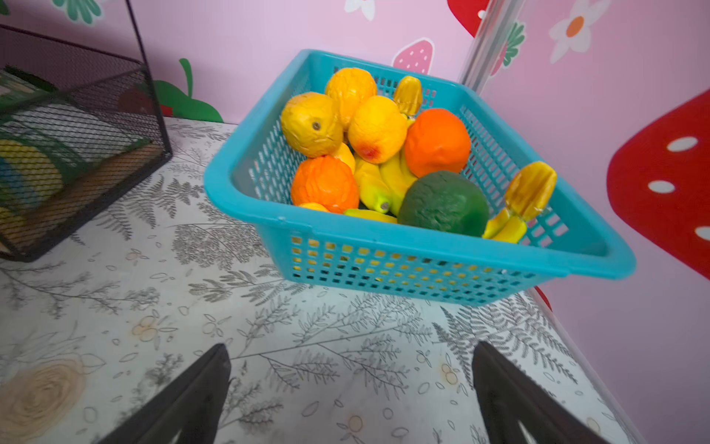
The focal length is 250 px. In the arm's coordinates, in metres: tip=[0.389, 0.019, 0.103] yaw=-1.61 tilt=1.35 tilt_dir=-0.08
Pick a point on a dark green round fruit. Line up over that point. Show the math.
Dark green round fruit: pixel (445, 204)
Going straight down, the gripper lands at: (321, 425)
Offset right in the image ≈ 0.065 m
Offset up in the image ≈ 0.096 m
Image right, in the arm's axes = (cos(yaw), sin(yaw)) = (cos(-1.61), sin(-1.61)) = (-0.039, -0.999)
Image up, in the arm's axes = (-sin(yaw), cos(yaw)) = (0.999, -0.039)
Move = offset right × image right + offset up × image up = 0.065 × (-0.039, -0.999) + 0.096 × (0.999, -0.039) = (0.093, -0.069) m
Goal = tip + move = (0.389, 0.019) + (0.093, -0.069) = (0.482, -0.050) m
Distance to move = √(0.093² + (-0.069)²) = 0.116 m
Lined up to begin with (within 0.02 m)? 0.116 ≥ 0.02, so no
